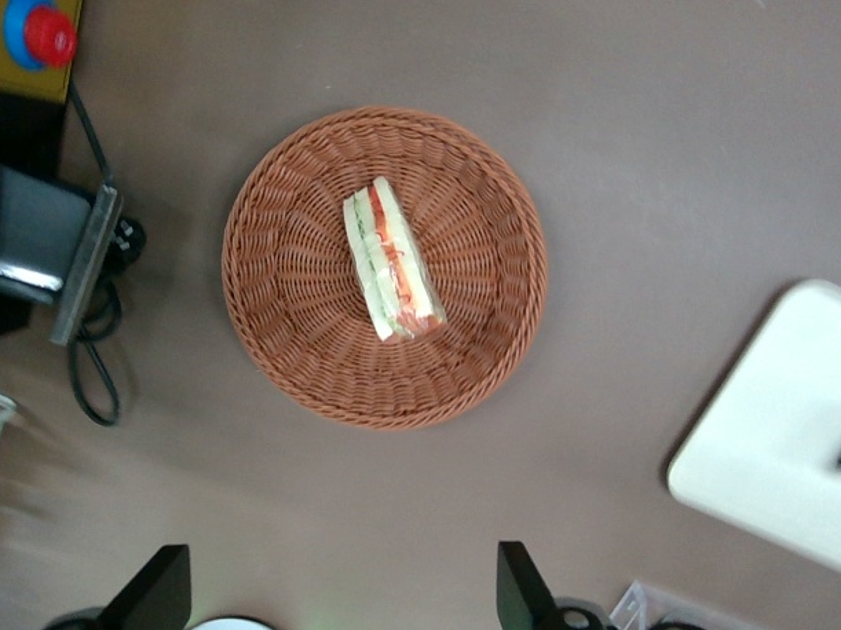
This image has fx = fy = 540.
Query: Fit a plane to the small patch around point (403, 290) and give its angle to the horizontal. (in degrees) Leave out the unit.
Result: 42
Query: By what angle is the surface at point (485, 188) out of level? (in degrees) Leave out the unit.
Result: 65
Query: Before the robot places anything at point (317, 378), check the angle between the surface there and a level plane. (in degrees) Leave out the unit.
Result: 56
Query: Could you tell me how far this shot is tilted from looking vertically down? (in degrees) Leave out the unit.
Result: 15
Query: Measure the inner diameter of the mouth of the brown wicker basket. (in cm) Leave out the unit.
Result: 27
